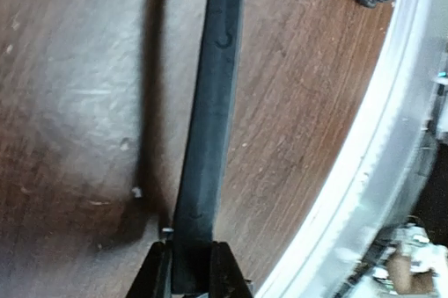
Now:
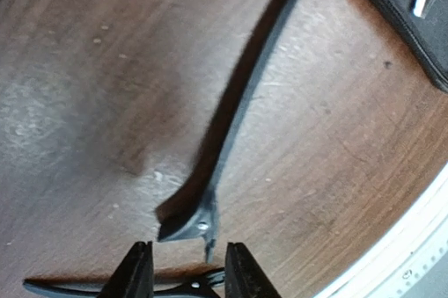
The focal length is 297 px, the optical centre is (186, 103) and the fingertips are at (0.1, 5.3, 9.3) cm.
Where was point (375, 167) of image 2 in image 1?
[326, 94]
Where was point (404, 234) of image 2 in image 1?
[354, 143]
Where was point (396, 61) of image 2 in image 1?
out of view
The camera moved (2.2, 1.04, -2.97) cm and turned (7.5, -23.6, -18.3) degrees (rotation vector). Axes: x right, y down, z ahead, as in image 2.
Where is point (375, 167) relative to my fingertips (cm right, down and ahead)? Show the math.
Match in image 1: (326, 94)
Lens distortion: too large to triangulate
Depth ≈ 13.4 cm
Right of the camera ≈ 10.1 cm
Down from the camera ≈ 3.4 cm
Offset = (right, down, depth) - fingertips = (10.1, 3.4, 13.4) - (0.1, 5.3, 9.3) = (10.0, -1.9, 4.1) cm
If I closed now, would that point be between the fingertips? no
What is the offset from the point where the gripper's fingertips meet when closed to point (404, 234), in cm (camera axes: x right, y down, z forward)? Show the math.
Match in image 1: (354, 143)
Lens distortion: too large to triangulate
Depth ≈ 16.1 cm
Right of the camera ≈ 15.9 cm
Down from the camera ≈ 9.6 cm
Offset = (right, down, depth) - fingertips = (15.9, 9.6, 16.1) - (0.1, 5.3, 9.3) = (15.8, 4.3, 6.8) cm
If I closed now, would that point be between the fingertips? no
